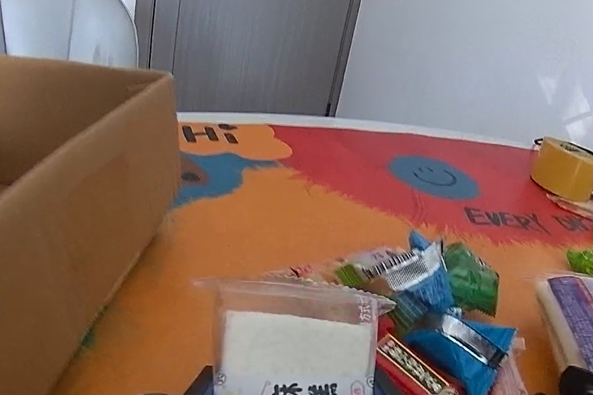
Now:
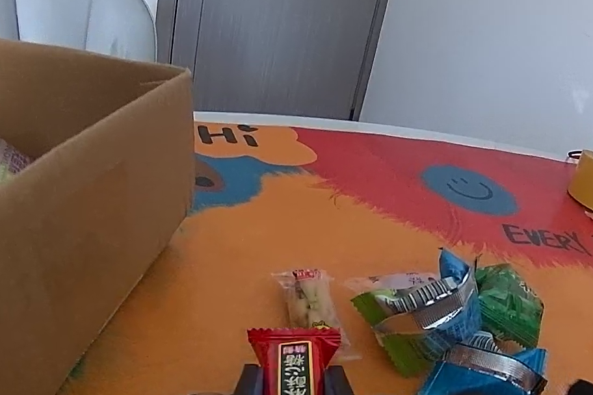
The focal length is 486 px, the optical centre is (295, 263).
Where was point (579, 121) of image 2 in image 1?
[548, 109]
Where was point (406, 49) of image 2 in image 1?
[380, 44]
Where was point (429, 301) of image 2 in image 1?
moved
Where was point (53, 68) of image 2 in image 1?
[55, 79]
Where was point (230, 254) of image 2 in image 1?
[216, 239]
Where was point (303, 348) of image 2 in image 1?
moved
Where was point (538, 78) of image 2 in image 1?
[508, 69]
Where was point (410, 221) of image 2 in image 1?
[377, 206]
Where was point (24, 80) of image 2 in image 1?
[28, 90]
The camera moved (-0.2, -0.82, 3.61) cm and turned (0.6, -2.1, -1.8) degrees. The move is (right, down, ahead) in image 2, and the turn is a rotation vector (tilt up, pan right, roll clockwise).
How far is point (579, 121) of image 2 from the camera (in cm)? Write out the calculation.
Same point in image 1: (548, 109)
Lens distortion: too large to triangulate
Depth by eye ≈ 87.4 cm
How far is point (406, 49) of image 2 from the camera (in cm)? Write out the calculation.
Same point in image 1: (380, 44)
Lens distortion: too large to triangulate
Depth by eye ≈ 156.1 cm
